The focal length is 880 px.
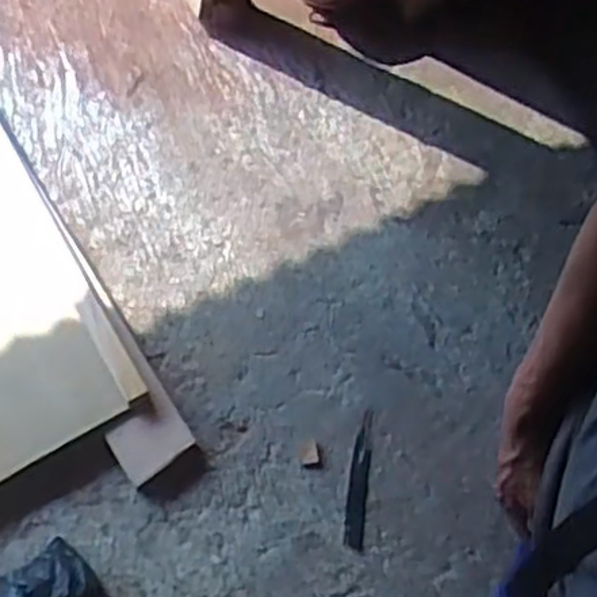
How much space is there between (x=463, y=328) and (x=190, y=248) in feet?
1.672

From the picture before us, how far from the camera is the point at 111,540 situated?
4.549 ft

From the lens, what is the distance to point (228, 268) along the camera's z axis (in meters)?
1.575

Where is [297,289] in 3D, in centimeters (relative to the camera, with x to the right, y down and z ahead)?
(-0.2, -1.7, 156.1)

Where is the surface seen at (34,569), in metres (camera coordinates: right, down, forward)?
(-0.387, 0.398, 1.300)

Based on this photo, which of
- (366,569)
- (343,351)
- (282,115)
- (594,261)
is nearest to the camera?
(594,261)

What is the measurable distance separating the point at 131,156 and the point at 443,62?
65.0 cm

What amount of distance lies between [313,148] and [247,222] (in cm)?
20.4

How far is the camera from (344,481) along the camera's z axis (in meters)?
1.403

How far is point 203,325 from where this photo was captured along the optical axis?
4.993 feet

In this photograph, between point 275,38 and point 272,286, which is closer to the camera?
point 272,286

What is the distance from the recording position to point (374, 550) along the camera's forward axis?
1355mm

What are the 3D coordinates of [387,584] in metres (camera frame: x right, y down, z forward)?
(0.138, 0.442, 1.333)

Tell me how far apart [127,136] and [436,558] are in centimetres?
96.1

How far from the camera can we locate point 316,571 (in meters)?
1.348

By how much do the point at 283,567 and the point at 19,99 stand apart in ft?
3.331

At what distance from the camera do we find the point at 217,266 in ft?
5.196

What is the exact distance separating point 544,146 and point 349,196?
39.6 cm

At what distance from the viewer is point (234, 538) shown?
1.381 meters

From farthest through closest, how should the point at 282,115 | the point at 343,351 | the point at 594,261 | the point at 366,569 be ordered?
the point at 282,115
the point at 343,351
the point at 366,569
the point at 594,261

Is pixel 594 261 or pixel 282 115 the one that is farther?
pixel 282 115

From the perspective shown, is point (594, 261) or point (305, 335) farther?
point (305, 335)

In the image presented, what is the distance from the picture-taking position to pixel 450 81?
176.4 centimetres
